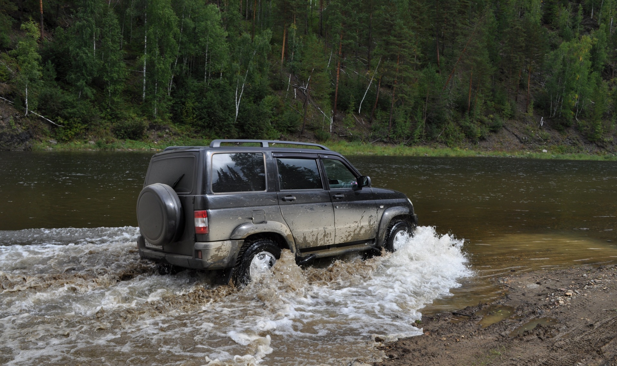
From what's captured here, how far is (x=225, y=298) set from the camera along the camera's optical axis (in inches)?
217

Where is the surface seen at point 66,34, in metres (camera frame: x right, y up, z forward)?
(-23.21, 14.26, 42.53)

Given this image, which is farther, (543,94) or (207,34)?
(543,94)

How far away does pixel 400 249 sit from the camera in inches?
306

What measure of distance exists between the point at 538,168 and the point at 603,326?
34571 mm

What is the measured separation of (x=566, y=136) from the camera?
66375mm

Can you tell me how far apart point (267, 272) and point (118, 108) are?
4079 cm

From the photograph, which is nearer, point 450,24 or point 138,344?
point 138,344

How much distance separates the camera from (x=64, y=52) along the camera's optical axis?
140 ft

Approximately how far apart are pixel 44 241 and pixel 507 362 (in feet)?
26.3

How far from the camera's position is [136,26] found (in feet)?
177

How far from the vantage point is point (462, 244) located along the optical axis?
29.9 ft

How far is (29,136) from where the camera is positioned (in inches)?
1369

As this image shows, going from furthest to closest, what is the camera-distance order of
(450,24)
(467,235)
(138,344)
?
(450,24) → (467,235) → (138,344)

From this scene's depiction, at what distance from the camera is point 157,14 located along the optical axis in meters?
44.1

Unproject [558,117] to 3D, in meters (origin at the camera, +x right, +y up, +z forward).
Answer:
(39.16, 10.29, 69.38)

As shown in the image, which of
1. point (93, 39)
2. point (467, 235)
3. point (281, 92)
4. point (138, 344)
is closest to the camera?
point (138, 344)

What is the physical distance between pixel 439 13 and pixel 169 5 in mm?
41980

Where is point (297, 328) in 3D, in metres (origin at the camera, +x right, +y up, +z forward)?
(-0.12, -1.57, 4.76)

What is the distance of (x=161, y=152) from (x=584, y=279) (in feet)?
20.8

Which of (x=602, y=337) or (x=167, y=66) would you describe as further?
(x=167, y=66)

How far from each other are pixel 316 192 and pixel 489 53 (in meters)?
73.2

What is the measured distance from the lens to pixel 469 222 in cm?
1198
